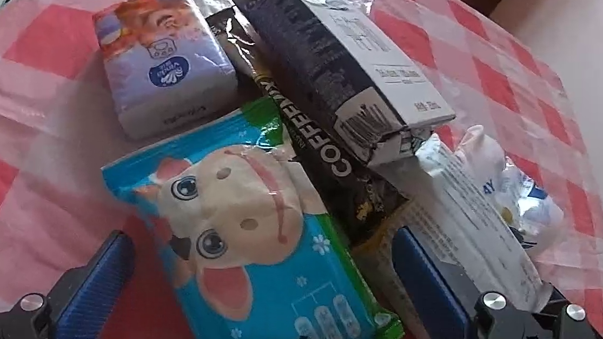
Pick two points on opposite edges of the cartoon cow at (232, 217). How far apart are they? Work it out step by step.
True size ≈ 5.4 cm
Edges: (160, 165), (287, 258)
Size in the image = √((287 − 160)² + (258 − 165)²) = 157 px
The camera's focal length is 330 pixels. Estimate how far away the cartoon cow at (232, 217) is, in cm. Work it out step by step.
Distance from the camera = focal length × true size ÷ size in the image = 330 × 5.4 ÷ 157 = 11.4 cm
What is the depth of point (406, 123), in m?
0.115
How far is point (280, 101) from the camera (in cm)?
14.0
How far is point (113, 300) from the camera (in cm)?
9.3
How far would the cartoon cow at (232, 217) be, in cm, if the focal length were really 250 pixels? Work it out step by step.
Distance from the camera = focal length × true size ÷ size in the image = 250 × 5.4 ÷ 157 = 8.6 cm
